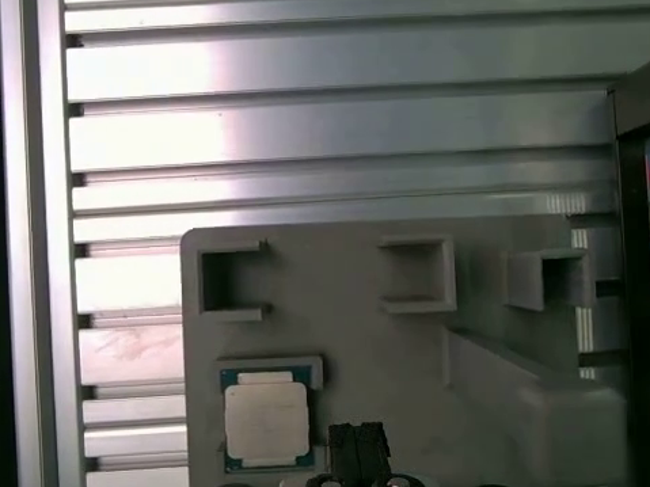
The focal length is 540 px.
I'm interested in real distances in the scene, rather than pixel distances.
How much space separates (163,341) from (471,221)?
0.605 feet

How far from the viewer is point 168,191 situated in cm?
30.2

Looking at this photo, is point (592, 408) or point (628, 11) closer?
point (592, 408)

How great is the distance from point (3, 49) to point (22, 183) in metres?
0.078

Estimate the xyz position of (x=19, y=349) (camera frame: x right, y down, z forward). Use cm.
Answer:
(-17.0, 5.9, 29.6)

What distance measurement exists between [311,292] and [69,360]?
0.140m

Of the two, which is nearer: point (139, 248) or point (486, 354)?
point (486, 354)

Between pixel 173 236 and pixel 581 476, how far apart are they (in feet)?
0.747

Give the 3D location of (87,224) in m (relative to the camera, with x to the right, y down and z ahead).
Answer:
(-0.134, -0.011, 0.301)

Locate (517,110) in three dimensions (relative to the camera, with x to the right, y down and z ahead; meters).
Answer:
(0.110, -0.076, 0.307)

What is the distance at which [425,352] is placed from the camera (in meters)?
0.297

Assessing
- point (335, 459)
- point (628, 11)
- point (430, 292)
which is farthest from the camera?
point (628, 11)

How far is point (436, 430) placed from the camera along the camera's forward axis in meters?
0.297

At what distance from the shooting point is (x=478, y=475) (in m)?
0.298

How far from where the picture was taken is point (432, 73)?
0.305 metres

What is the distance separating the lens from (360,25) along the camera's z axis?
305mm

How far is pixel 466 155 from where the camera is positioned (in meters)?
0.307

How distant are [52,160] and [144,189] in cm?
5.4

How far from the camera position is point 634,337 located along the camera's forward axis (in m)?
0.291

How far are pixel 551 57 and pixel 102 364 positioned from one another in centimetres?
30.9

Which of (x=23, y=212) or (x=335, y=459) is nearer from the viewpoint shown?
(x=335, y=459)

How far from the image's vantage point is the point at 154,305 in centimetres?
30.1

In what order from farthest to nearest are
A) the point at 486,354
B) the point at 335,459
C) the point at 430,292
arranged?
the point at 430,292, the point at 486,354, the point at 335,459
